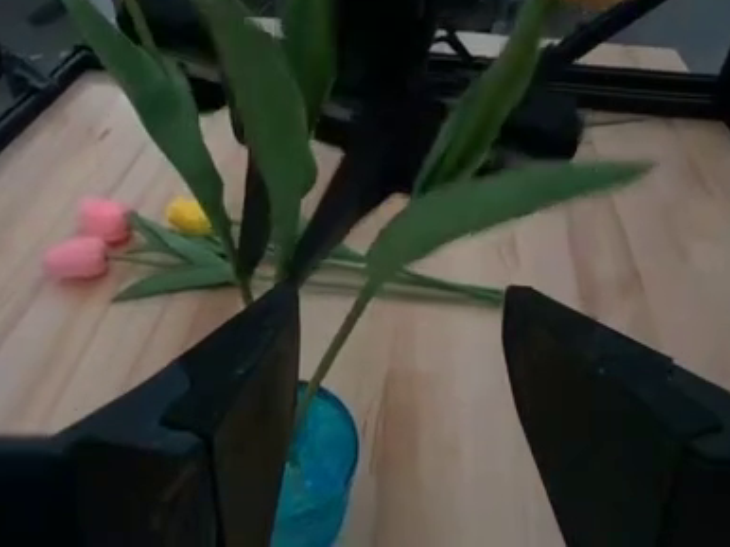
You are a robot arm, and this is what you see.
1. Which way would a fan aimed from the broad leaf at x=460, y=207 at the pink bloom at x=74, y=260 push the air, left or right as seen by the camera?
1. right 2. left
2. left
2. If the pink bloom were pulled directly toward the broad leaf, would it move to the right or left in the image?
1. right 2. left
1. right
